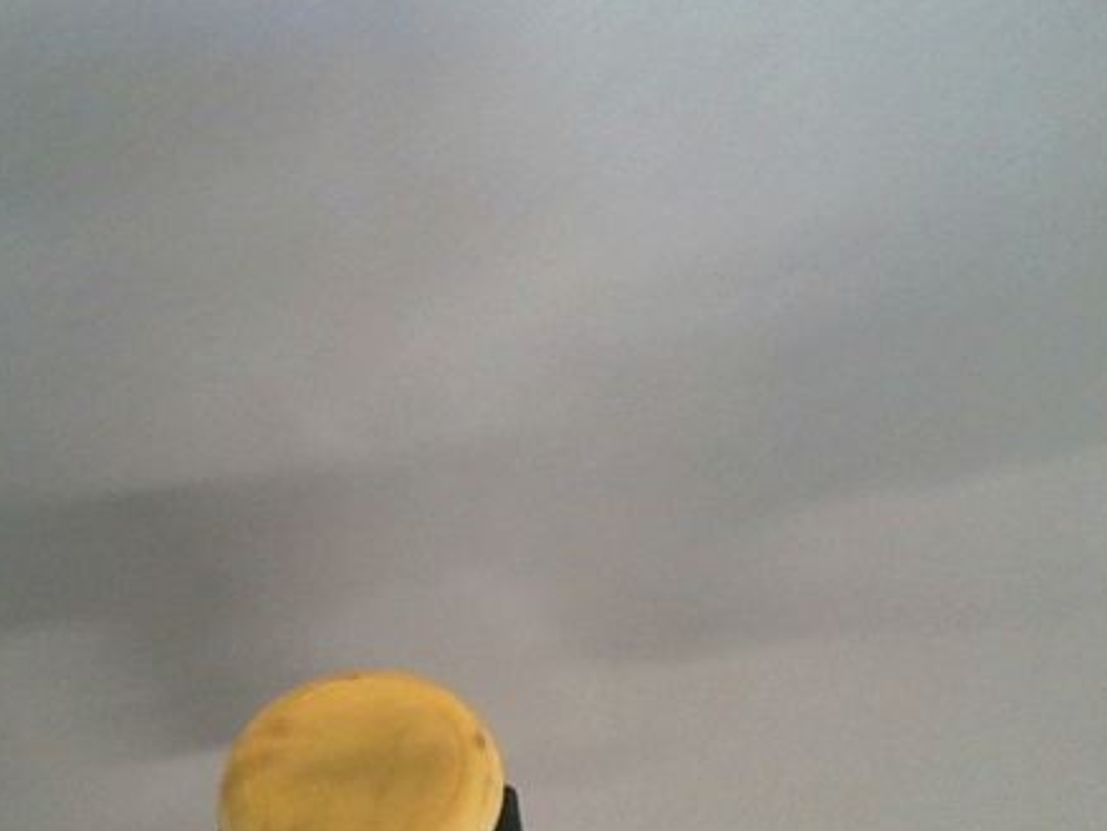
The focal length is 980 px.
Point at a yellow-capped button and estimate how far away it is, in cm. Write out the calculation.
Pixel: (365, 779)
Edge pixels: (221, 793), (501, 793)
Size in pixels = 501 - 221 = 280 px
True size ≈ 3.8 cm
Distance = focal length · true size / size in pixels = 980 · 3.8 / 280 = 13.3 cm
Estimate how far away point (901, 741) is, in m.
0.30
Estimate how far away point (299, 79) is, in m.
0.20
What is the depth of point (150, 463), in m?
0.23
